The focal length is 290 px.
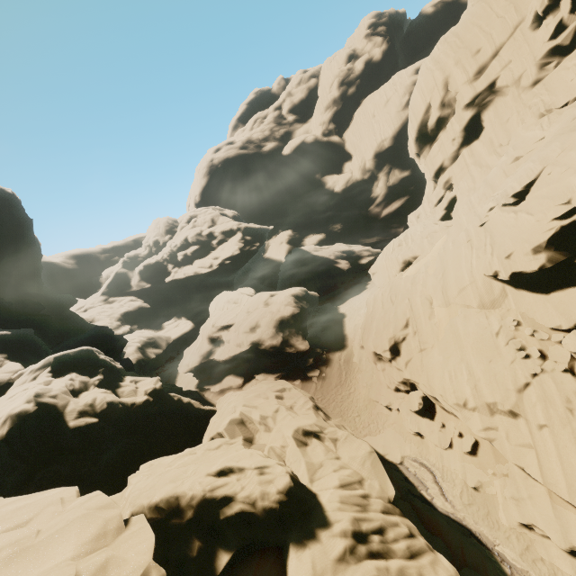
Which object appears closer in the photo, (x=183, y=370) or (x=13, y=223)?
(x=183, y=370)

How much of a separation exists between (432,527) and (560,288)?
12437mm

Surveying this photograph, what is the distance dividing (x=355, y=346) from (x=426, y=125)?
26.8 meters

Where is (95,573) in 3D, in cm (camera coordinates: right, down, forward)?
(-409, 609, 614)

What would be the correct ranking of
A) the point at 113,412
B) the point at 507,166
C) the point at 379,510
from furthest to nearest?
1. the point at 507,166
2. the point at 113,412
3. the point at 379,510

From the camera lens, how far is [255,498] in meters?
9.78

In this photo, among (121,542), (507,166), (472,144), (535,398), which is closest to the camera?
(121,542)

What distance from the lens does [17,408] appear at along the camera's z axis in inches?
471

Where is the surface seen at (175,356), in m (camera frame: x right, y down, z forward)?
(-18.45, 11.24, 47.03)

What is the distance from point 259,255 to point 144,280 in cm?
2555

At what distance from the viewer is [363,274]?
4994cm

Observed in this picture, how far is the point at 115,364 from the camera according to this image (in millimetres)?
19297

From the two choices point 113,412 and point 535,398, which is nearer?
point 535,398

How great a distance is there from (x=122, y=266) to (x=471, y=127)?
66.6m

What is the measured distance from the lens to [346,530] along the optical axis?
374 inches

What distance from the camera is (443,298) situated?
1938cm

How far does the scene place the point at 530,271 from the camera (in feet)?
45.9

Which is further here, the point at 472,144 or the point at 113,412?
the point at 472,144

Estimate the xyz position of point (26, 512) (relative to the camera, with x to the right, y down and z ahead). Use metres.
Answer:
(-7.12, 6.12, 7.85)

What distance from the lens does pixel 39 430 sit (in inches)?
470

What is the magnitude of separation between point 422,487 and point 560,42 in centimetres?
2989

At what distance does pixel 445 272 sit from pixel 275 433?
53.5 feet

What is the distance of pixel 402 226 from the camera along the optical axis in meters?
73.6
